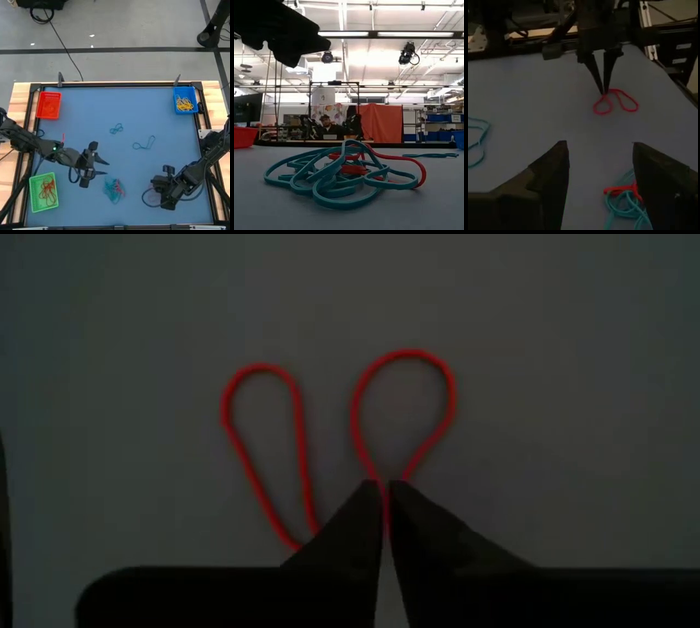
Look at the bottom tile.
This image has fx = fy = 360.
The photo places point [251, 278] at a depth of 5 inches.
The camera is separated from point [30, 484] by 5 inches.
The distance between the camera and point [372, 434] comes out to 5 inches.
